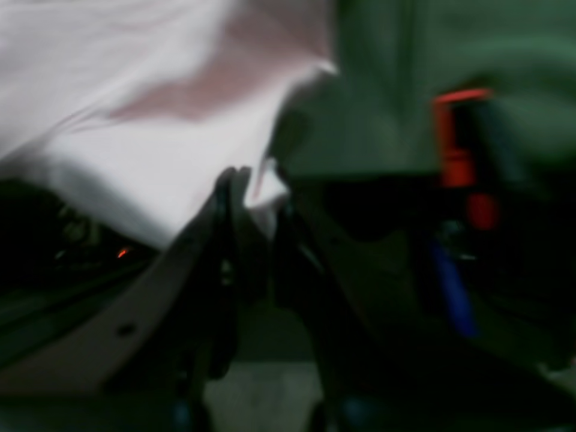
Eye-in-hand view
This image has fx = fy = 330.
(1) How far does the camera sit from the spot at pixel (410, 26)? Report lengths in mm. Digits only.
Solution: 207
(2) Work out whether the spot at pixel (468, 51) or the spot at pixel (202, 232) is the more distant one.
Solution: spot at pixel (468, 51)
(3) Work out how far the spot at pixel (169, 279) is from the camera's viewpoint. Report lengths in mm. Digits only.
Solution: 70
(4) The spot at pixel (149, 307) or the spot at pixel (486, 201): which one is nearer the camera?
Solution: spot at pixel (149, 307)
